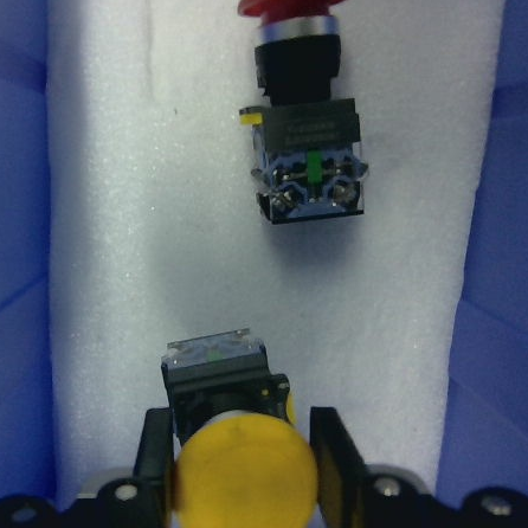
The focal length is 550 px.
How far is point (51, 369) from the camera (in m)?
0.230
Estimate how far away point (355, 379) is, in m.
0.229
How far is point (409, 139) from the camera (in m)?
0.214
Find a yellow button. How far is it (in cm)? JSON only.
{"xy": [245, 469], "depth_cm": 13.4}
